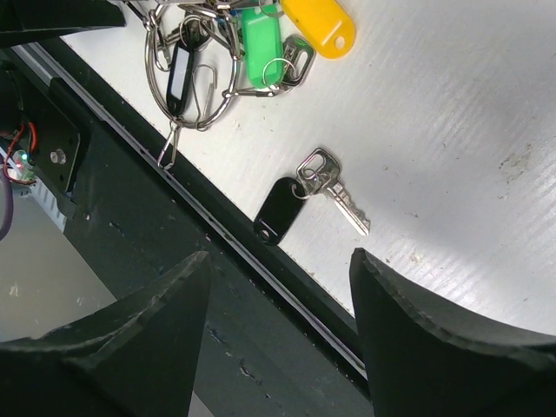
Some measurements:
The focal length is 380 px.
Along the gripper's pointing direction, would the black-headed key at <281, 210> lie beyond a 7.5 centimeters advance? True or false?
false
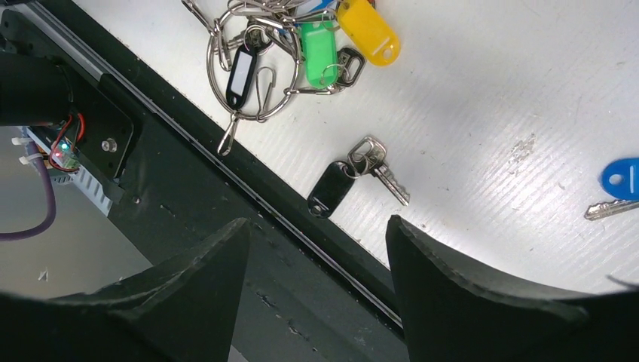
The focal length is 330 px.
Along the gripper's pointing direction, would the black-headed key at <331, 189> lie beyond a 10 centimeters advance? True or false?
false
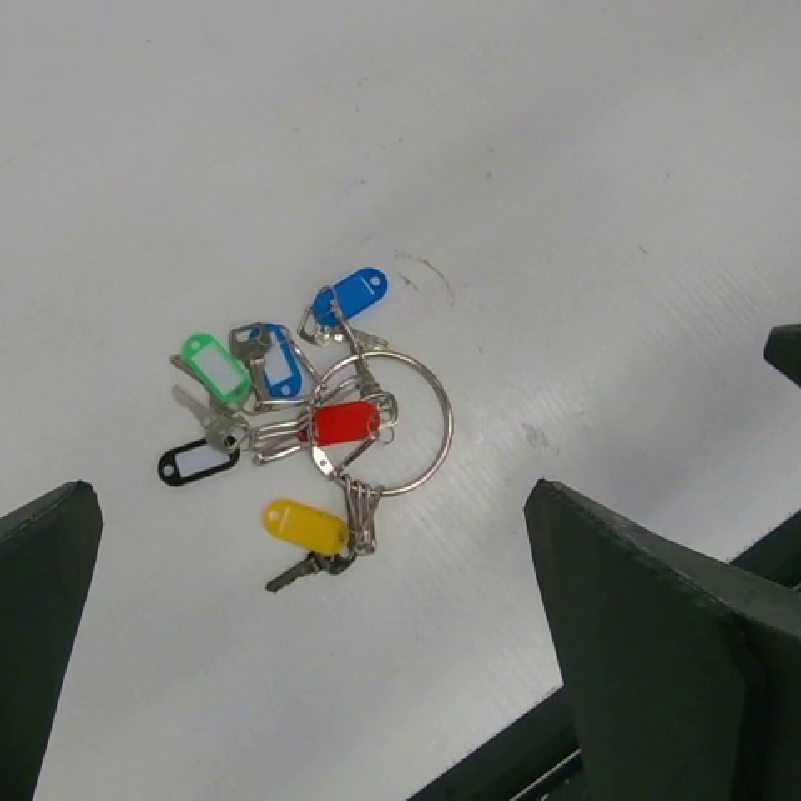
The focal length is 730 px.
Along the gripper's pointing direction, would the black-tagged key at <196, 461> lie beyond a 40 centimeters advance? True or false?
false
